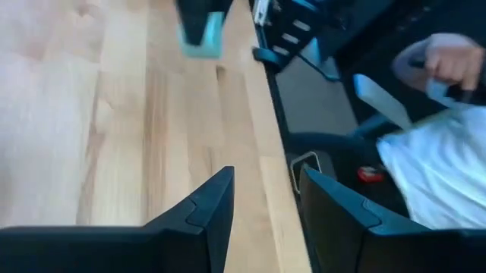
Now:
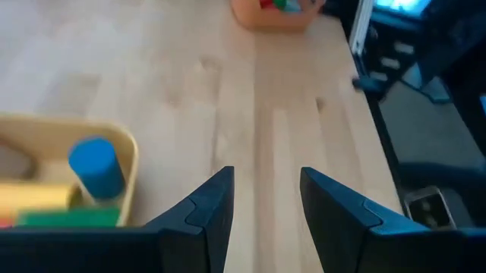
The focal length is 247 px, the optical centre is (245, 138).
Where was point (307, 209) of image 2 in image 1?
on the gripper
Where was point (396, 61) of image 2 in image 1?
[295, 37]
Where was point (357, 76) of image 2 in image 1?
[257, 47]
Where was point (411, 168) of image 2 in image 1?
[297, 136]
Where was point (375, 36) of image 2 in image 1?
[278, 9]
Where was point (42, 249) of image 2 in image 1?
on the gripper
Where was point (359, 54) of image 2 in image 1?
[261, 24]
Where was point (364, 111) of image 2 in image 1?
[262, 82]
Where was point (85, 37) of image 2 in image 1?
out of view
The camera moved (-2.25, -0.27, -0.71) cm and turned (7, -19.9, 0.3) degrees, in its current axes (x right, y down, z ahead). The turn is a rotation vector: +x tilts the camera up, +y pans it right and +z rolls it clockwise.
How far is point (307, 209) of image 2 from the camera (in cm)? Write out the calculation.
Match in image 1: it moves with the camera, so can't triangulate
Depth ≈ 9.6 cm
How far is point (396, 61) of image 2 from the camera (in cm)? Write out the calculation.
Match in image 1: (295, 37)
Lens distortion: small
Corrected for the turn = (295, 37) rotated by (-7, 19.9, -0.3) degrees = (390, 59)
Parallax in x = 390 − 396 = -6 px, too small to triangulate
Depth ≈ 52.8 cm
